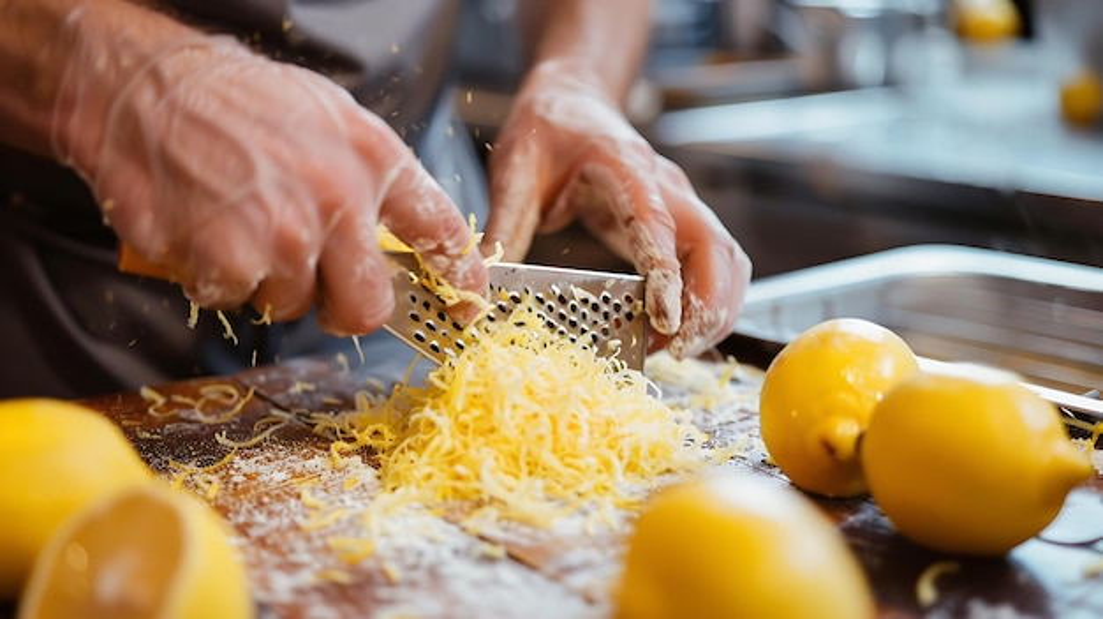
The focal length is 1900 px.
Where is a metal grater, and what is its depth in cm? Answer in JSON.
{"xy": [513, 284], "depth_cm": 80.2}
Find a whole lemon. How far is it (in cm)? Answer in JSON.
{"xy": [969, 461], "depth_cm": 65.2}
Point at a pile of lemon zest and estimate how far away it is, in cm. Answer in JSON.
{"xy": [522, 429], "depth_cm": 74.1}
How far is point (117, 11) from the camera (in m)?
0.751
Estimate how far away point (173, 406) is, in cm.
84.3
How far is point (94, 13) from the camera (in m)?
0.751
